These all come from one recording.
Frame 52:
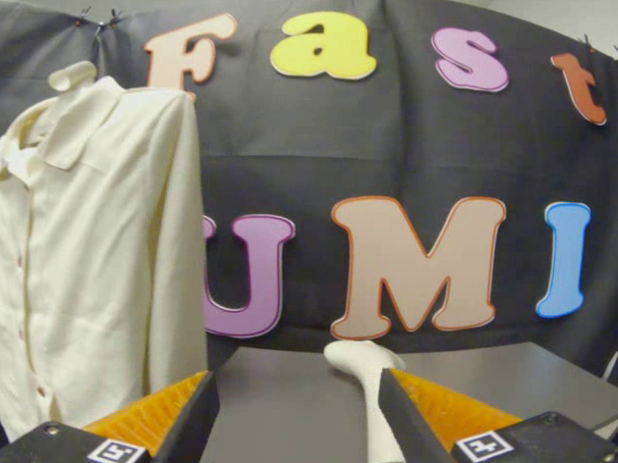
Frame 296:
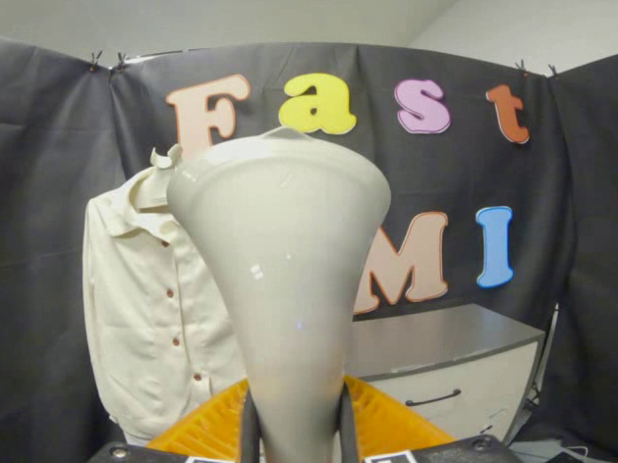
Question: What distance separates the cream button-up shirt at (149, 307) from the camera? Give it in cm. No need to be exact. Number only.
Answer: 50

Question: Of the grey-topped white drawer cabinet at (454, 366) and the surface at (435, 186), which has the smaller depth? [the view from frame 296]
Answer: grey-topped white drawer cabinet at (454, 366)

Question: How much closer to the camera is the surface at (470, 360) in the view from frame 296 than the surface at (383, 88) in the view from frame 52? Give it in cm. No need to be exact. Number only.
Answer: 12

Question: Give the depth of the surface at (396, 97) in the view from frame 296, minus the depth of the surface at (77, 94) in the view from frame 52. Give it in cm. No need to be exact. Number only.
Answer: 61

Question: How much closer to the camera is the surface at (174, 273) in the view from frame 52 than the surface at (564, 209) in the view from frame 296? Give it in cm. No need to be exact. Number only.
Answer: 66

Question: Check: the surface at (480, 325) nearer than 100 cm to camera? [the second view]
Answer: Yes.

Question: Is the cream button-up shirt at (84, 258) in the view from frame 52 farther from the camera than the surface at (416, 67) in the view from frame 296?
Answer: No.

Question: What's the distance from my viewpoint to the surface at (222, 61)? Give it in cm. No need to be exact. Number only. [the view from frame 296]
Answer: 87

